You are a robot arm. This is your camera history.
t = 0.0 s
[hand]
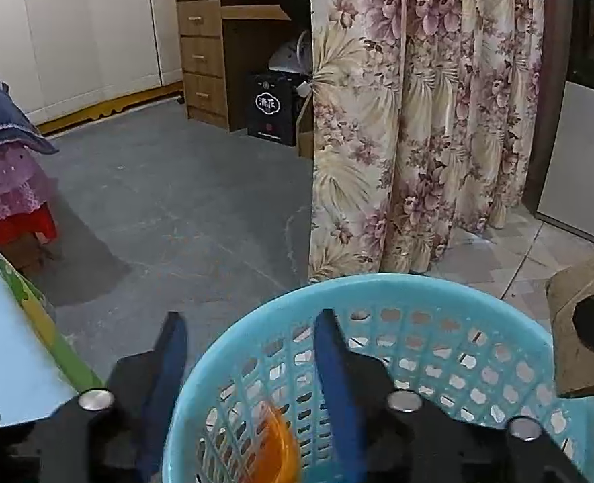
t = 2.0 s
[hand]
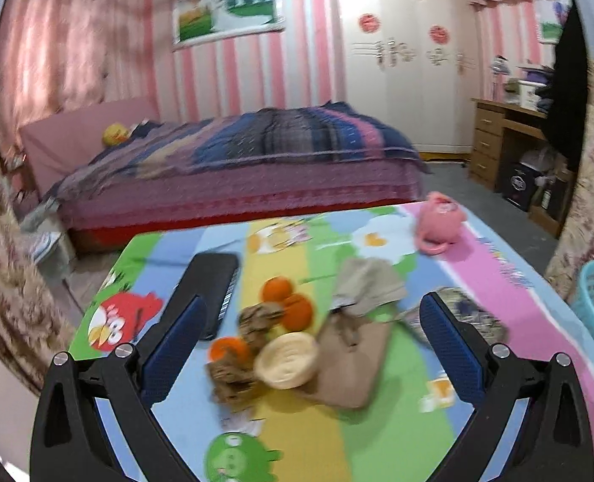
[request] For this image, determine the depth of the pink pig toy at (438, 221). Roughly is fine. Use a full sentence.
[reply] The z-distance from the camera to the pink pig toy at (438, 221) is 0.4 metres.
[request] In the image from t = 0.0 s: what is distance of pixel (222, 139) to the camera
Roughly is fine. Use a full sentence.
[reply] Seen from the camera, pixel (222, 139) lies at a depth of 1.9 metres.
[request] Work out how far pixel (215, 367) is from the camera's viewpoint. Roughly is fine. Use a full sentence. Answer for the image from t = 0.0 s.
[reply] The estimated depth of pixel (215, 367) from the camera is 0.2 metres.
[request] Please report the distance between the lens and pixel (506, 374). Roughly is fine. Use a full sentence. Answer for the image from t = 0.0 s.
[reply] The scene depth at pixel (506, 374) is 0.3 metres.
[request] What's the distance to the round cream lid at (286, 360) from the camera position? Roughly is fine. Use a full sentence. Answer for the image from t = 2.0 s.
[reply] The round cream lid at (286, 360) has a depth from the camera of 0.2 metres.
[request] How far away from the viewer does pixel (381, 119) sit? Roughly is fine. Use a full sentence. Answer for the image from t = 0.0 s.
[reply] Pixel (381, 119) sits 0.6 metres from the camera.
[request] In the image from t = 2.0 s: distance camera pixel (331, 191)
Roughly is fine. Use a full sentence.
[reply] Looking through the camera, pixel (331, 191) is about 1.1 metres away.
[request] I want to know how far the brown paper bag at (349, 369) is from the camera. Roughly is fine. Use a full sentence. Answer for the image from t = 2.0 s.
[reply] Seen from the camera, the brown paper bag at (349, 369) lies at a depth of 0.2 metres.
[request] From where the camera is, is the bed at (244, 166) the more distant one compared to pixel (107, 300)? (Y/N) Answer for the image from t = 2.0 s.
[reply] Y
